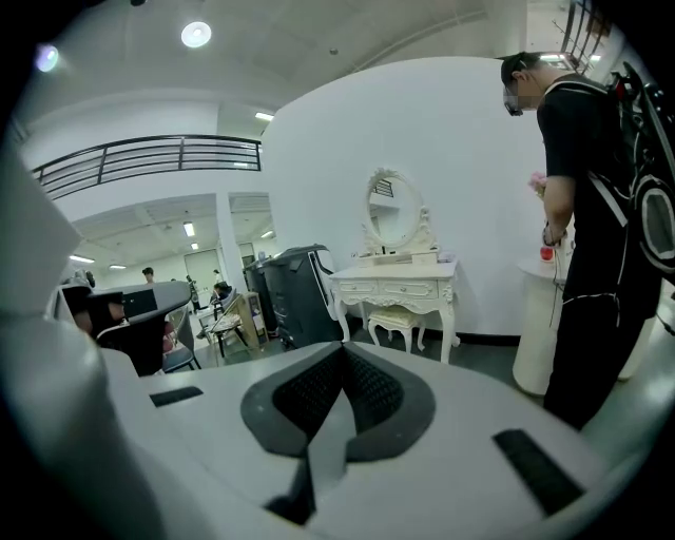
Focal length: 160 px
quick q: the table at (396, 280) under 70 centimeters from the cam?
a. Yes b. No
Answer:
b. No
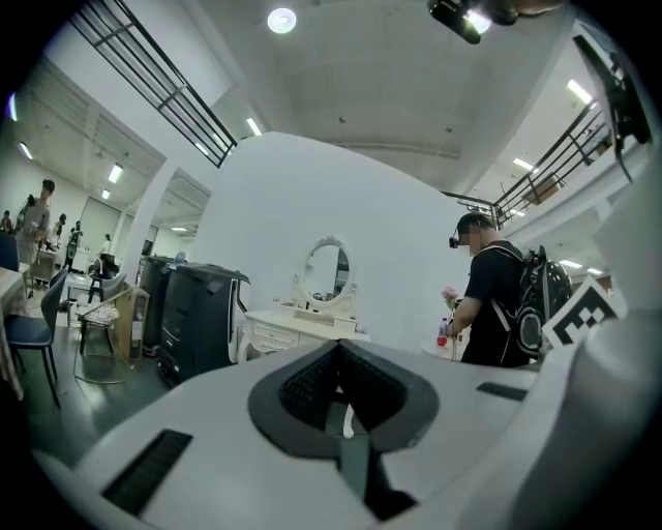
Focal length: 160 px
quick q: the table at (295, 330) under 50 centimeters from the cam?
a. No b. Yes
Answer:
a. No
